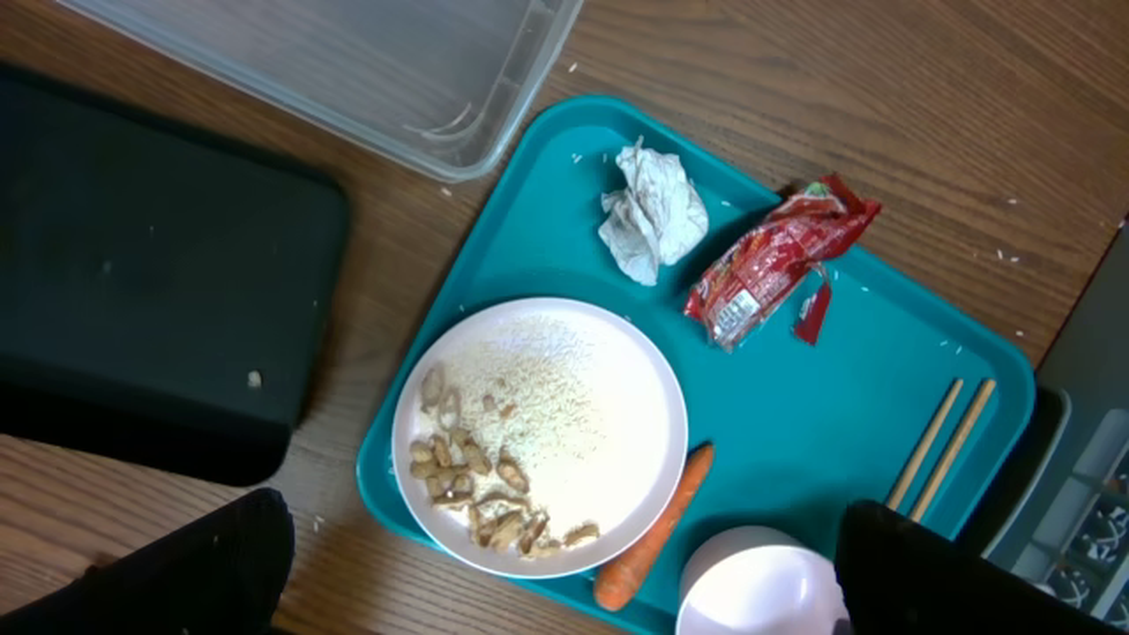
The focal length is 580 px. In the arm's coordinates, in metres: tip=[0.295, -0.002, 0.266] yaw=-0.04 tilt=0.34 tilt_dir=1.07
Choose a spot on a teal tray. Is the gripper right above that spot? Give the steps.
Teal tray: at (808, 413)
Where the gripper would land: (499, 309)
Gap right in the picture ≈ 0.215 m
Gap up in the picture ≈ -0.079 m
Picture right, in the arm's axes = (cos(yaw), sin(yaw)) = (cos(-0.04), sin(-0.04)) = (0.999, -0.040)
Picture up, in the arm's axes = (-sin(yaw), cos(yaw)) = (0.040, 0.999)
Move = gap right × picture right + gap up × picture up = 0.215 × (0.999, -0.040) + (-0.079) × (0.040, 0.999) = (0.212, -0.088) m
New position = tip + move = (0.295, -0.002) + (0.212, -0.088) = (0.507, -0.090) m
Length of the move = √(0.212² + (-0.088)²) = 0.230 m
Lined up (within 0.02 m)? 0.230 ≥ 0.02, so no
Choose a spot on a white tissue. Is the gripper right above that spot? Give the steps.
White tissue: at (653, 230)
Where the gripper would land: (499, 309)
Gap right in the picture ≈ 0.087 m
Gap up in the picture ≈ 0.048 m
Picture right, in the arm's axes = (cos(yaw), sin(yaw)) = (cos(-0.04), sin(-0.04)) = (0.999, -0.040)
Picture up, in the arm's axes = (-sin(yaw), cos(yaw)) = (0.040, 0.999)
Move = gap right × picture right + gap up × picture up = 0.087 × (0.999, -0.040) + 0.048 × (0.040, 0.999) = (0.089, 0.044) m
New position = tip + move = (0.295, -0.002) + (0.089, 0.044) = (0.384, 0.042) m
Length of the move = √(0.089² + 0.044²) = 0.099 m
Lined up (within 0.02 m)? 0.099 ≥ 0.02, so no
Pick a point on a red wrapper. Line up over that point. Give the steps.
Red wrapper: at (808, 230)
Where the gripper would land: (499, 309)
Gap right in the picture ≈ 0.189 m
Gap up in the picture ≈ 0.048 m
Picture right, in the arm's axes = (cos(yaw), sin(yaw)) = (cos(-0.04), sin(-0.04)) = (0.999, -0.040)
Picture up, in the arm's axes = (-sin(yaw), cos(yaw)) = (0.040, 0.999)
Move = gap right × picture right + gap up × picture up = 0.189 × (0.999, -0.040) + 0.048 × (0.040, 0.999) = (0.191, 0.040) m
New position = tip + move = (0.295, -0.002) + (0.191, 0.040) = (0.486, 0.038) m
Length of the move = √(0.191² + 0.040²) = 0.195 m
Lined up before moving (within 0.02 m)? 0.195 ≥ 0.02, so no
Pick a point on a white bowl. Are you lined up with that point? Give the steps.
White bowl: at (632, 362)
Where the gripper would land: (499, 309)
Gap right in the picture ≈ 0.085 m
Gap up in the picture ≈ -0.037 m
Picture right, in the arm's axes = (cos(yaw), sin(yaw)) = (cos(-0.04), sin(-0.04)) = (0.999, -0.040)
Picture up, in the arm's axes = (-sin(yaw), cos(yaw)) = (0.040, 0.999)
Move = gap right × picture right + gap up × picture up = 0.085 × (0.999, -0.040) + (-0.037) × (0.040, 0.999) = (0.083, -0.040) m
New position = tip + move = (0.295, -0.002) + (0.083, -0.040) = (0.378, -0.042) m
Length of the move = √(0.083² + (-0.040)²) = 0.092 m
Lined up (within 0.02 m)? 0.092 ≥ 0.02, so no
